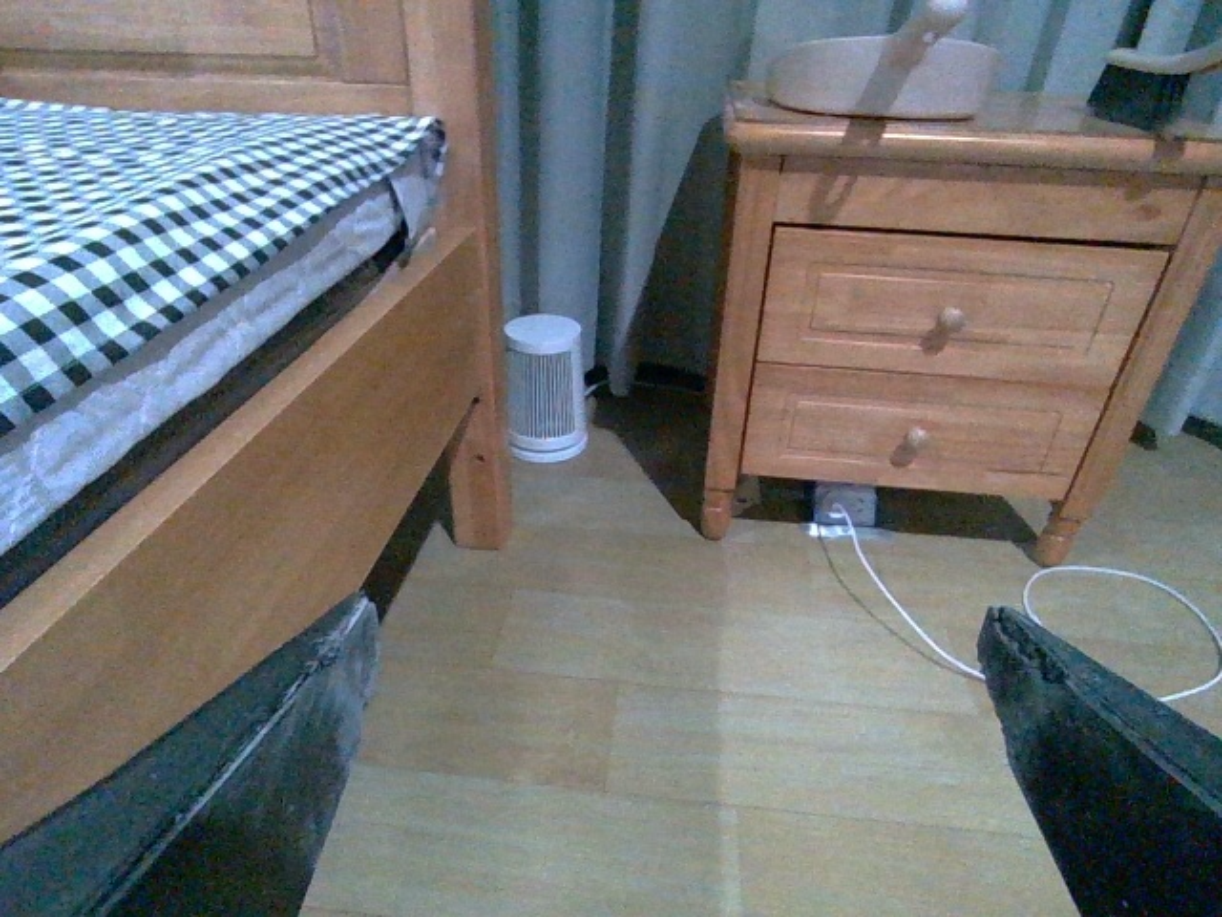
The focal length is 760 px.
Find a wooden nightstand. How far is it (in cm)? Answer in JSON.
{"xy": [957, 300], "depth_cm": 78.5}
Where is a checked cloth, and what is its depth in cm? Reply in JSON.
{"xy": [138, 214], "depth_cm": 33.8}
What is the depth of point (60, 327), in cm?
27.4
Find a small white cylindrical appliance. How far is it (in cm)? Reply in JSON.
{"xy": [541, 342], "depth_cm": 96.9}
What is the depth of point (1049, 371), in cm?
80.8
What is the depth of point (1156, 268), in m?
0.745
